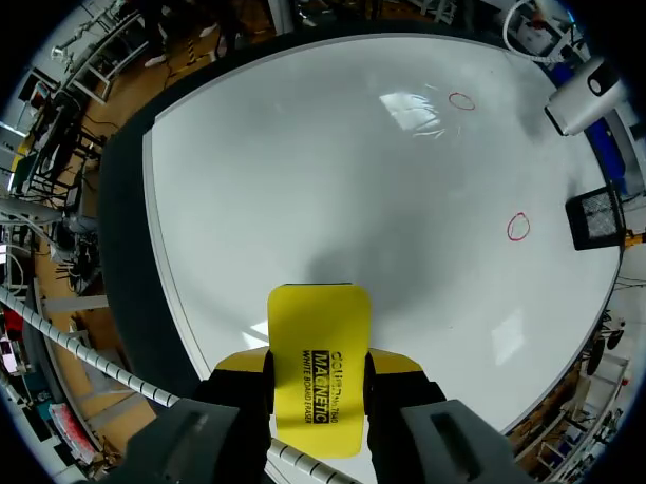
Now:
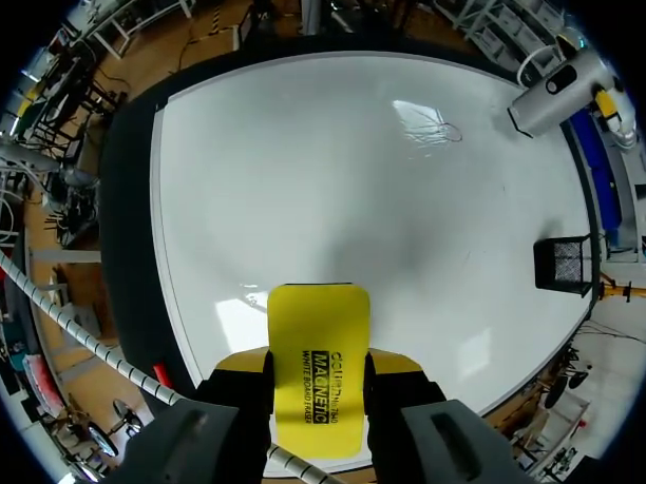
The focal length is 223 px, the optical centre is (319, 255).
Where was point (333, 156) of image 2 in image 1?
[333, 149]
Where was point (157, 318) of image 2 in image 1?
[172, 346]
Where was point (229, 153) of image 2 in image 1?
[224, 162]
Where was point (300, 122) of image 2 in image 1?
[293, 120]
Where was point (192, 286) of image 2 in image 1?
[203, 307]
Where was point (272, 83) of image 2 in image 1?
[258, 87]
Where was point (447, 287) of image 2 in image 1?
[474, 269]
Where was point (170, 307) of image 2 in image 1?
[183, 333]
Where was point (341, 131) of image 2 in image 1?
[337, 122]
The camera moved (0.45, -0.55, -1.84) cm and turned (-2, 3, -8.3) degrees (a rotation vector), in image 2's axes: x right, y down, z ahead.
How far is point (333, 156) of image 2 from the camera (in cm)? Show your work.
In image 1: (333, 149)
Lens distortion: too large to triangulate
Depth ~ 21.4 cm
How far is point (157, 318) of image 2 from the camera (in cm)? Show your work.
In image 1: (172, 346)
Lens distortion: too large to triangulate
Depth ~ 20.8 cm
